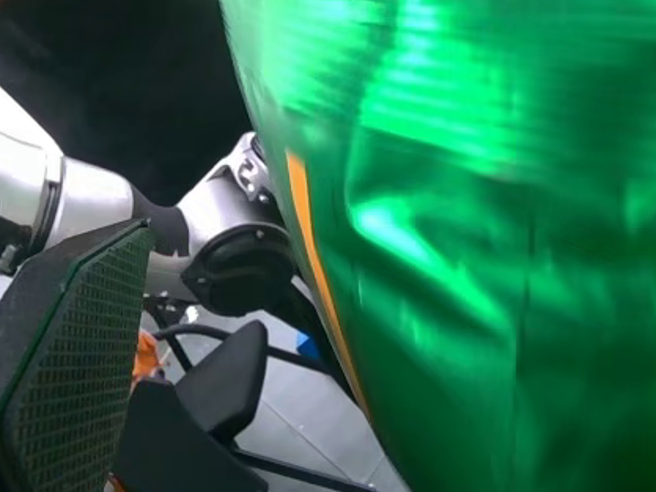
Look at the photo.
I'd like the distance from the camera to the spot at pixel (x=47, y=168). I need it in centimeters.
Answer:
Approximately 31.8 centimeters.
What distance separates the spot at pixel (x=107, y=315) from the camera? I need it in centimeters.
Answer:
Approximately 8.5 centimeters.
Given the spot at pixel (x=131, y=335) and the spot at pixel (x=217, y=280), return the one closer to the camera.
Answer:
The spot at pixel (x=131, y=335).
Is it the case that the spot at pixel (x=120, y=241) lies farther from the camera than the spot at pixel (x=18, y=378)? (Y/N)
Answer:
Y.
How far is the spot at pixel (x=120, y=241) to the spot at pixel (x=217, y=280)? I need it in centimeters.
Answer:
Approximately 30.1 centimeters.
Tell me the distance between the camera and the spot at pixel (x=87, y=437). I need it in centimeters.
Answer:
Approximately 7.6 centimeters.
